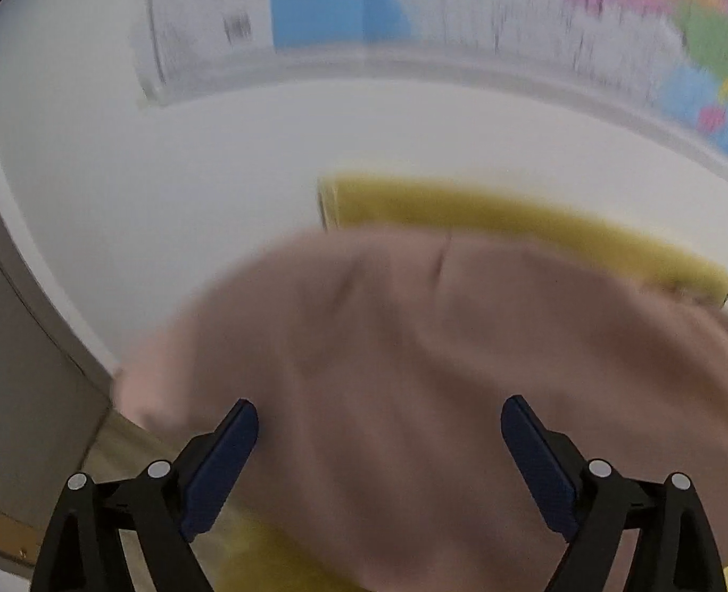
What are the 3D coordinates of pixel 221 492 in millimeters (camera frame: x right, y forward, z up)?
(-44, 81, -59)

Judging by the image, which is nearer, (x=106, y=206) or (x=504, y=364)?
(x=504, y=364)

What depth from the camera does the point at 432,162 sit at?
24.9 centimetres

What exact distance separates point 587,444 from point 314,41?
30.7 cm

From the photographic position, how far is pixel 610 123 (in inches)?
6.91

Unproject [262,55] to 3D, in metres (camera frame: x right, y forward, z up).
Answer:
(-0.085, 0.208, 0.197)

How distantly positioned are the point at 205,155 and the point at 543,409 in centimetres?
35.6

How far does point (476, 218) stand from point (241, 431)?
229 millimetres

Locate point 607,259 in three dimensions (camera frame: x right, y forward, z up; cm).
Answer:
(21.5, 23.4, 3.5)

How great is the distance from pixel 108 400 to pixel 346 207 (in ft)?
4.14

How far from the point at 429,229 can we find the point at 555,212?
111 mm

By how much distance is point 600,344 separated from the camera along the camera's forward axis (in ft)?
0.47

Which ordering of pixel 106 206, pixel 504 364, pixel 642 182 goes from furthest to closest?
pixel 106 206
pixel 642 182
pixel 504 364

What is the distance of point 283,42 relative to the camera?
0.20 metres

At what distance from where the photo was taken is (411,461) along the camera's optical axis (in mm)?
120

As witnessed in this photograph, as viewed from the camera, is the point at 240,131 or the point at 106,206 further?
the point at 106,206

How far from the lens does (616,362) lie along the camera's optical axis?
134 millimetres

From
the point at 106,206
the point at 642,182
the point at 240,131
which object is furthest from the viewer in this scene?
the point at 106,206

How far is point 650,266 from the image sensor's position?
222 mm

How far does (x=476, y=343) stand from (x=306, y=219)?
230 millimetres

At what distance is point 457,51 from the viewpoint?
180mm

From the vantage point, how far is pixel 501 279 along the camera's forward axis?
0.17 meters
